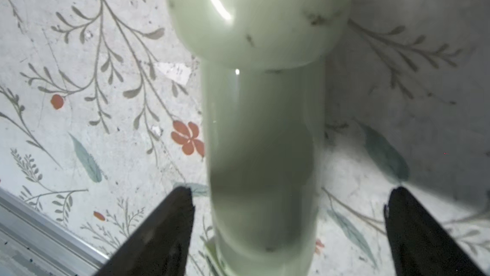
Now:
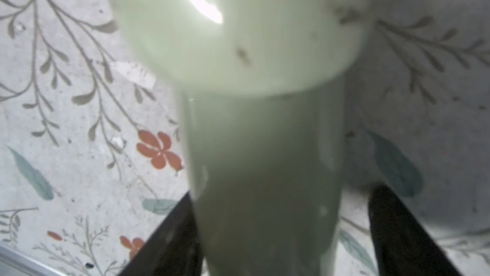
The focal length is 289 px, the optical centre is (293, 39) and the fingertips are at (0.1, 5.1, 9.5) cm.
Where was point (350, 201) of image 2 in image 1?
[346, 186]
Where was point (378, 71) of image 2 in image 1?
[364, 70]
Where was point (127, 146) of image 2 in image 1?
[163, 134]
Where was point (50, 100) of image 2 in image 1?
[106, 94]
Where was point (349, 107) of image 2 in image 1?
[342, 102]
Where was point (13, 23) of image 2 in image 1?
[84, 31]
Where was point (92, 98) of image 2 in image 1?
[139, 92]
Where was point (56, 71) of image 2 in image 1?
[113, 70]
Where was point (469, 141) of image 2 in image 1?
[444, 132]
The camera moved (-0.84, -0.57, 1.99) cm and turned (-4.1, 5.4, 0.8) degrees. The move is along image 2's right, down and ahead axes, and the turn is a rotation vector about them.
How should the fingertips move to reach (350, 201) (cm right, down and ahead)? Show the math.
Same point in image 1: (346, 186)
Lens distortion: small
With the camera's turn undone = (346, 186) rotated by (4.1, -5.4, -0.8) degrees = (319, 159)
Disparity in y = 159 - 201 = -42 px
Pixels from centre = 159 - 39 = 120 px
Depth = (focal length * move down - pixels from centre * move ahead) / disparity = (289 * (-0.57) - 120 * 1.99) / (-42) = (-164.73 - 238.8) / (-42) = -403.53 / (-42) = 9.6 cm
Right of the camera ~ 1.9 cm
Down from the camera ~ 5.0 cm
Offset = (right, down, depth) - fingertips = (1.9, 5.0, 9.6) - (0.1, 5.1, 9.5) = (1.8, -0.1, 0.1) cm
Between the fingers? yes
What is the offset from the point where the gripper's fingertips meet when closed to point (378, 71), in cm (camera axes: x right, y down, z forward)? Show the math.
Same point in image 1: (364, 70)
Lens distortion: small
With the camera's turn undone = (364, 70) rotated by (4.1, -5.4, -0.8) degrees = (336, 48)
Disparity in x = 336 - 378 = -42 px
Pixels from centre = 336 - 293 = 43 px
Depth = (focal length * move right - pixels from centre * move ahead) / disparity = (289 * (-0.84) - 43 * 1.99) / (-42) = (-242.76 - 85.57) / (-42) = -328.33 / (-42) = 7.8 cm
Right of the camera = (x - centre x) * depth / focal length = (378 - 293) * 7.8 / 289 = 2.3 cm
Down from the camera = (y - centre y) * depth / focal length = (71 - 39) * 7.8 / 289 = 0.9 cm
Offset = (right, down, depth) - fingertips = (2.3, 0.9, 7.8) - (0.1, 5.1, 9.5) = (2.2, -4.2, -1.7) cm
Between the fingers? no
